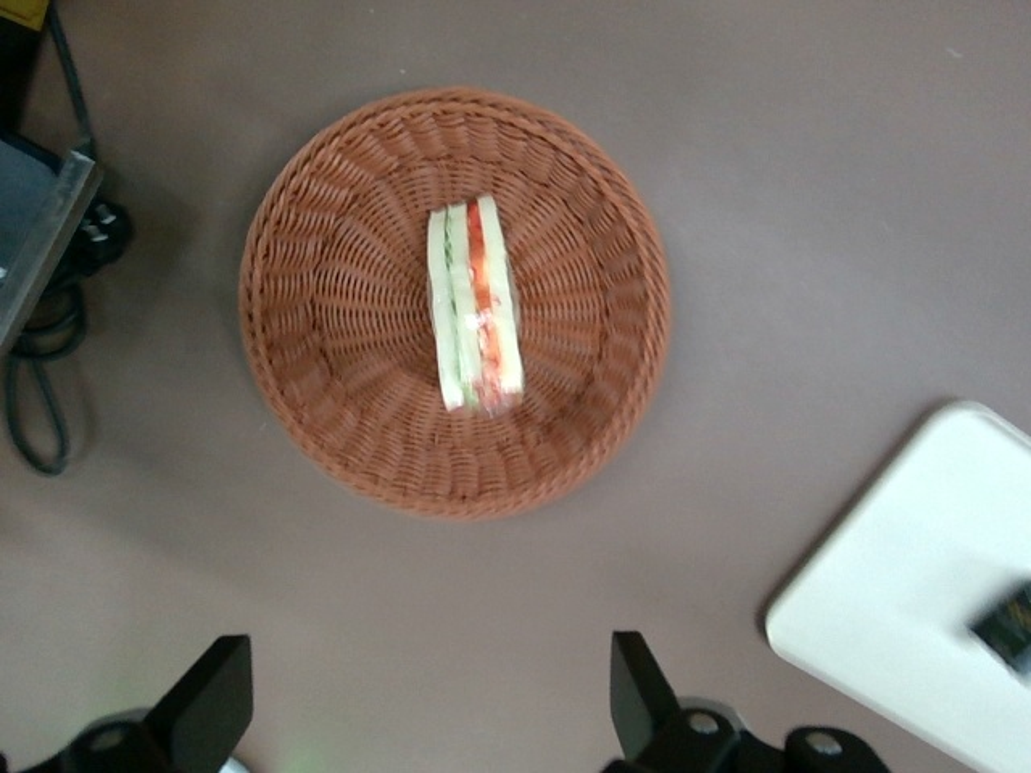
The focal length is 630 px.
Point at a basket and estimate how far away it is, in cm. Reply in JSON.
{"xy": [324, 371], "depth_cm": 47.7}
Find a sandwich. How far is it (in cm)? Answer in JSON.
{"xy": [472, 306], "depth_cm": 38.3}
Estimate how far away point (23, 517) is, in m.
0.523
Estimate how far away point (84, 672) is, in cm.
56.2
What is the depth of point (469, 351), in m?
0.370
